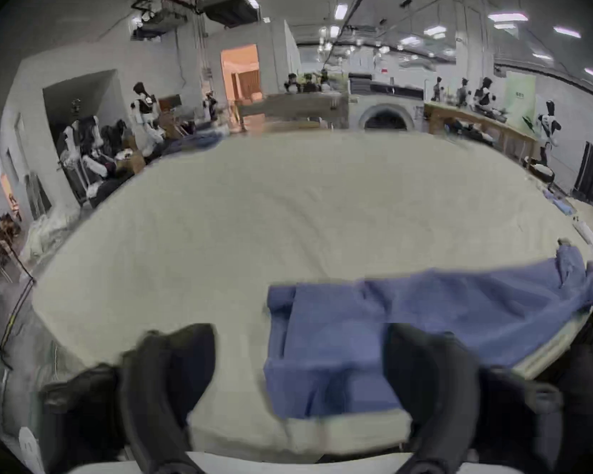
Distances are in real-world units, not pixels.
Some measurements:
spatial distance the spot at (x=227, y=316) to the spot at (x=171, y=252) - 21.5 centimetres
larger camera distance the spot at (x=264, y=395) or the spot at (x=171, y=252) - the spot at (x=171, y=252)
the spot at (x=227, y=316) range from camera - 25.2 centimetres
